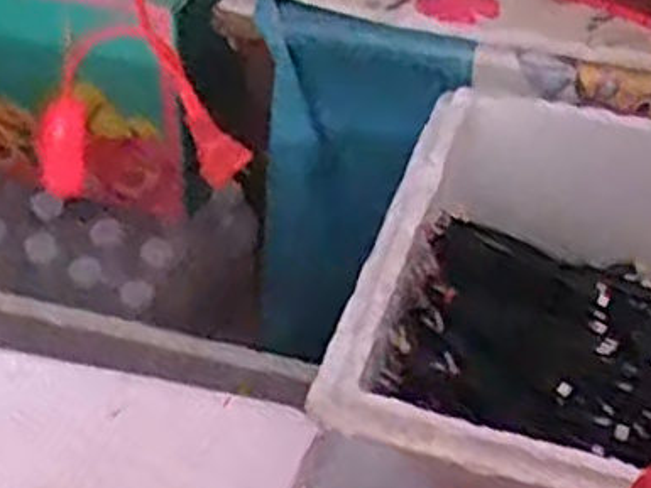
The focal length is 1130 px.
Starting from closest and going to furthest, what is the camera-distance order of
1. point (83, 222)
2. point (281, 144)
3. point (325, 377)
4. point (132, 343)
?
point (325, 377) → point (281, 144) → point (132, 343) → point (83, 222)

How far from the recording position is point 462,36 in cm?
81.7

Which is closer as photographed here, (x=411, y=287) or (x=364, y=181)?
(x=411, y=287)

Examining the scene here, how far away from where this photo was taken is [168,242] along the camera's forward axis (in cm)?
115.7

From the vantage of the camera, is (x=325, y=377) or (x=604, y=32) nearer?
(x=325, y=377)

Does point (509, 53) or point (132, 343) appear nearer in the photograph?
point (509, 53)

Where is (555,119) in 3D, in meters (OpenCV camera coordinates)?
(0.169, -0.092, 0.823)

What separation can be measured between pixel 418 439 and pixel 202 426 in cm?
11.1

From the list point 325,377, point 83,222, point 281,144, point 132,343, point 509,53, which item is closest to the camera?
point 325,377

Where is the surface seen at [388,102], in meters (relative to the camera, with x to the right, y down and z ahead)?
(0.048, -0.109, 0.861)

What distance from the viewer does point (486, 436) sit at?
58.8 centimetres

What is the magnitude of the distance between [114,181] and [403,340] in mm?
535

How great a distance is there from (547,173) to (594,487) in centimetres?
34.1

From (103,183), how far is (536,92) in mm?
486

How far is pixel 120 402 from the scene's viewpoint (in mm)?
579

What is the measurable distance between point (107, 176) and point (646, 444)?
0.644m

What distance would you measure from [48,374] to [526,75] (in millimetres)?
406

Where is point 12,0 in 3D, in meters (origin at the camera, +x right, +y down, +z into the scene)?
(-0.274, -0.214, 1.010)

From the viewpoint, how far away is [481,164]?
0.874 metres

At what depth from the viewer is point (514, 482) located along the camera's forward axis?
1.888 ft

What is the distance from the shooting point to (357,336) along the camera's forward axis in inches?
25.46

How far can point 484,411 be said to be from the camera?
648mm

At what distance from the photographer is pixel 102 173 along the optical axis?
1.116 meters
